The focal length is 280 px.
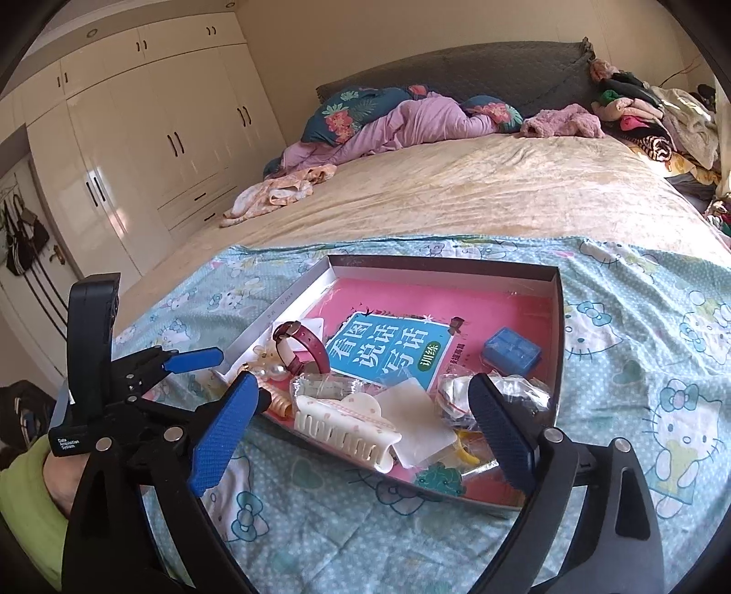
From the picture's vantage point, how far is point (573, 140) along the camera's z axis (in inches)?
30.43

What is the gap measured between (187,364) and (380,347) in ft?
0.601

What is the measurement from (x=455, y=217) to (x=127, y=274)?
224.1 centimetres

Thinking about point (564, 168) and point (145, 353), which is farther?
point (564, 168)

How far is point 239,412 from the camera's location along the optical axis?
9.6 cm

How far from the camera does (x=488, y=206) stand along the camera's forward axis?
1.534 ft

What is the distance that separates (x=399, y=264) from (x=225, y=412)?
0.283 metres

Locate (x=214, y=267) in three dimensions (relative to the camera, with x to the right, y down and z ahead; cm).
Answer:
(-37.0, -7.9, 62.3)

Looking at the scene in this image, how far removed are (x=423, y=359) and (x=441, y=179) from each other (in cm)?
58.0

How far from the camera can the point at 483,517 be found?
4.93 inches

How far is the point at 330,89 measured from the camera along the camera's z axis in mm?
1862

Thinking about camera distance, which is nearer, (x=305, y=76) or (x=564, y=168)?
(x=564, y=168)

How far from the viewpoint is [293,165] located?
133.5 cm

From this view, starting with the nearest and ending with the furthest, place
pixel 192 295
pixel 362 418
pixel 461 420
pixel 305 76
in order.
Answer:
pixel 461 420 → pixel 362 418 → pixel 192 295 → pixel 305 76

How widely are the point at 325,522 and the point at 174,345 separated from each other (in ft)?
1.330

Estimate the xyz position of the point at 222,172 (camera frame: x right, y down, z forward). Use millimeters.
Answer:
(-1268, -1150, 2116)

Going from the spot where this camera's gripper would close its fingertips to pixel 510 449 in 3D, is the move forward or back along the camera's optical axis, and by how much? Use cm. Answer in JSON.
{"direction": "back", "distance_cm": 5.7}

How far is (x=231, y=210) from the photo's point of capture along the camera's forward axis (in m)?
1.153

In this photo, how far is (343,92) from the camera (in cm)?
126.8

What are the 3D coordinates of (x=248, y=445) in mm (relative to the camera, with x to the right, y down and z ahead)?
(-106, 135, 219)

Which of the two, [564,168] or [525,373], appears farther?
[564,168]

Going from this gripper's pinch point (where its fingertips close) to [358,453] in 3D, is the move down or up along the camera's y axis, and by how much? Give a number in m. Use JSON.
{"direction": "down", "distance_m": 0.059}

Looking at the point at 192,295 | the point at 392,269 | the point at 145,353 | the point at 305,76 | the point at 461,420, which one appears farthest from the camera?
the point at 305,76

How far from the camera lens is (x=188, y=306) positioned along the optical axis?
50.4cm

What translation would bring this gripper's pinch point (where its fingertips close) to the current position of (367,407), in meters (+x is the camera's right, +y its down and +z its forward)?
(0.002, 0.039, 0.057)

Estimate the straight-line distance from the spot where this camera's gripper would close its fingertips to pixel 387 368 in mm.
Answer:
123

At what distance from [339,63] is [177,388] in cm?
261.7
